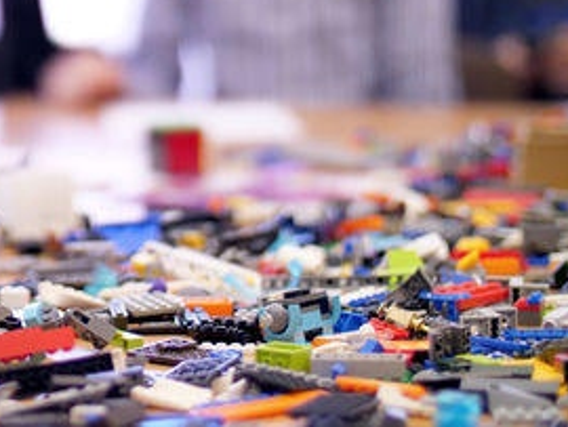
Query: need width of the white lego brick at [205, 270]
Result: 1.6 cm.
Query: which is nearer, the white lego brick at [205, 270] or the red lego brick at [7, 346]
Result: The red lego brick.
